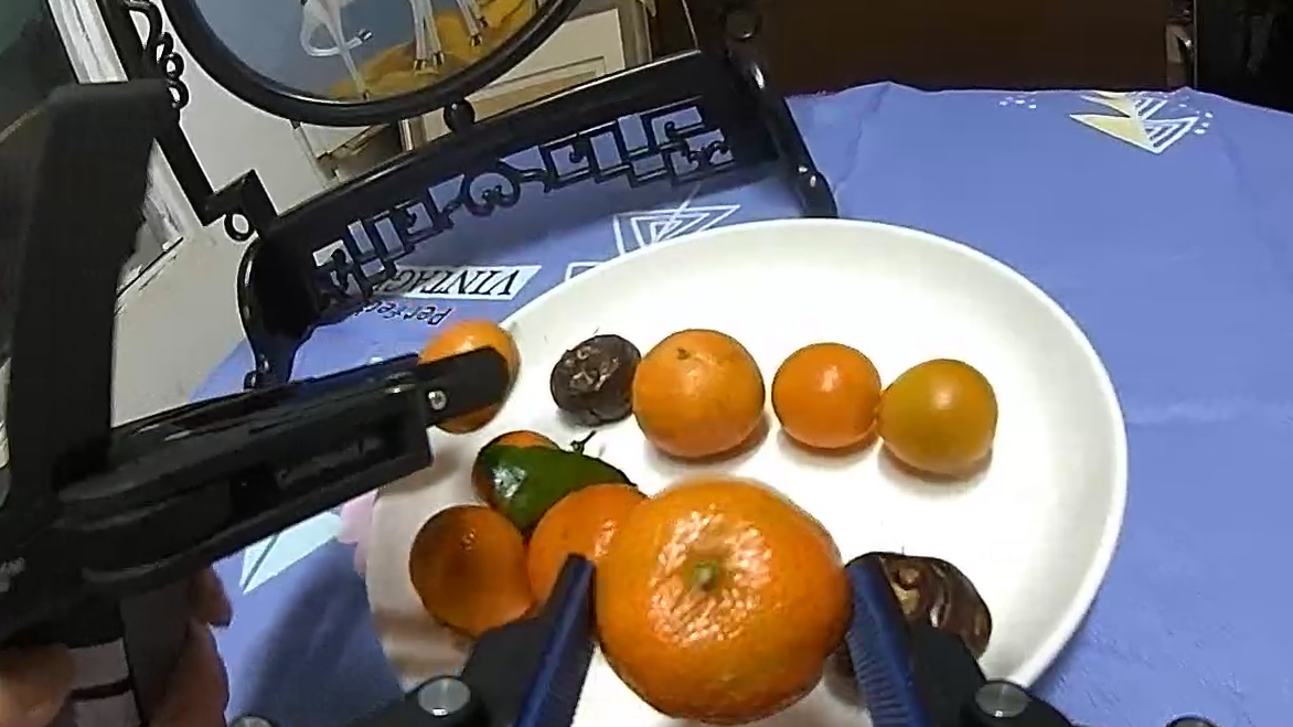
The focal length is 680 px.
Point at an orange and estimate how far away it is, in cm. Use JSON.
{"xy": [720, 584], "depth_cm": 10.3}
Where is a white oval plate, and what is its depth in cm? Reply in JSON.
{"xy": [1034, 530], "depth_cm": 18.2}
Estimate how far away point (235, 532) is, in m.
0.096
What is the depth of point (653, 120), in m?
0.389
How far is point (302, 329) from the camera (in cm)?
42.2
